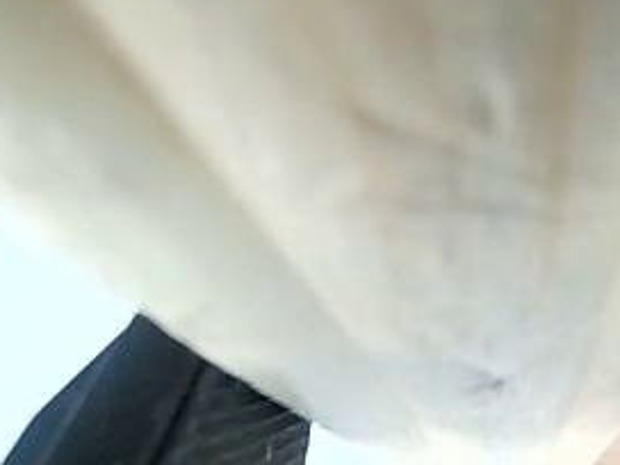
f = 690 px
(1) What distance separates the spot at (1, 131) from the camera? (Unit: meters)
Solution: ~0.061m
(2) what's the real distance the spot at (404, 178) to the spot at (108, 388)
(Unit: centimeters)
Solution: ~3.4cm
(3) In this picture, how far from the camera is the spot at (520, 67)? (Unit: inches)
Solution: ~1.9in
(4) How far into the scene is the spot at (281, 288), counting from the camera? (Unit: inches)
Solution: ~2.6in
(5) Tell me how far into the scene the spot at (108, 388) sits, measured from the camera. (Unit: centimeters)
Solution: ~6.9cm
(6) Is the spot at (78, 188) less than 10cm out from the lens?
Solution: yes
